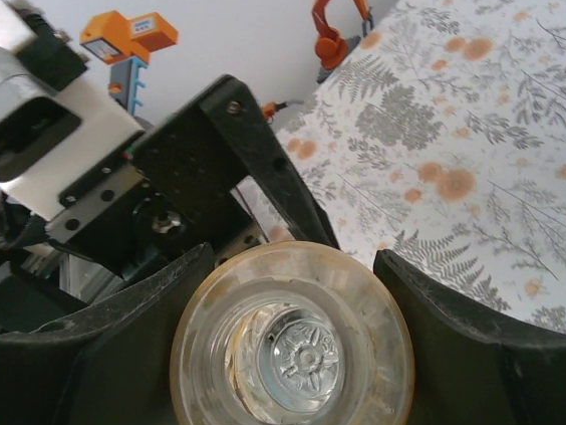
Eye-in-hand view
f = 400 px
**Depth order question: does pixel (268,266) come after pixel (536,268) going away from the camera?**
No

**Depth order question: does pixel (375,66) come after pixel (197,398) going away from the camera?**
Yes

**Depth order question: does pixel (407,395) come after pixel (190,105) going away from the camera?**
No

**What depth does the camera see pixel (124,187) at?**
18.7 centimeters

**What's the length of the vector from pixel (124,187) to pixel (375,66)?**
59.6 centimeters

**Report the point-to-point distance between pixel (197,398) and pixel (190,105).**
12.1 centimeters

